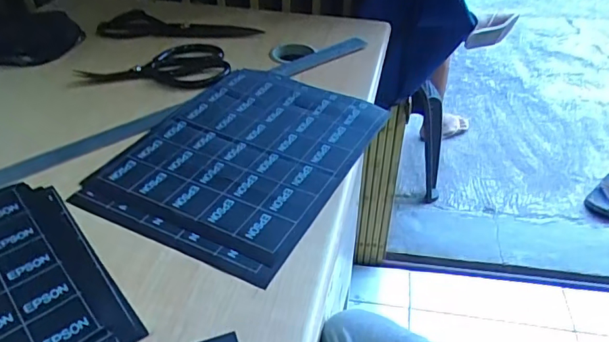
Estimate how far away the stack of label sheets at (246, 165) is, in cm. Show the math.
Opposite edges: (70, 201), (386, 112)
True size across the line of sight ≈ 34.4 cm
Size in the image = sqrt((386 - 70)^2 + (201 - 112)^2) = 328 px
Focal length ≈ 500 px
Distance from the camera = focal length * true size / size in the image = 500 * 34.4 / 328 = 52.4 cm
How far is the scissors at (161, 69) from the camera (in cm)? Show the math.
Opposite edges: (73, 71), (231, 70)
True size across the line of sight ≈ 20.6 cm
Size in the image = sqrt((231 - 73)^2 + (71 - 70)^2) = 158 px
Distance from the camera = focal length * true size / size in the image = 500 * 20.6 / 158 = 65.2 cm
